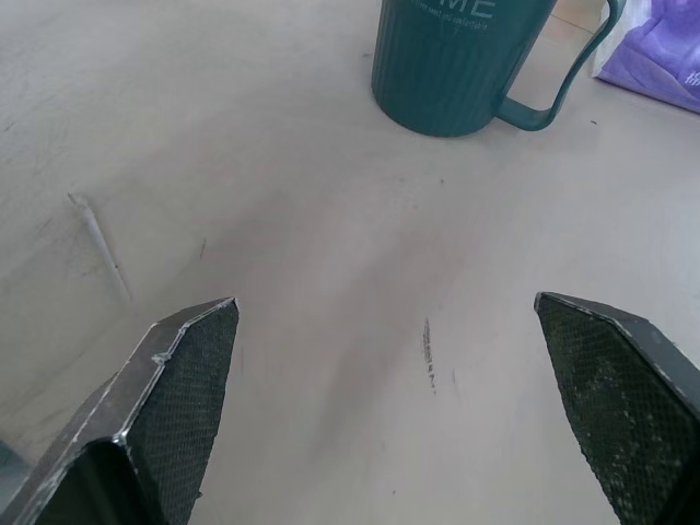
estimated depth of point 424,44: 18.2 cm.
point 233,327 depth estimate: 9.7 cm.
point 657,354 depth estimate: 6.6 cm.
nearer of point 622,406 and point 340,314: Point 622,406.
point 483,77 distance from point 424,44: 3.1 cm.
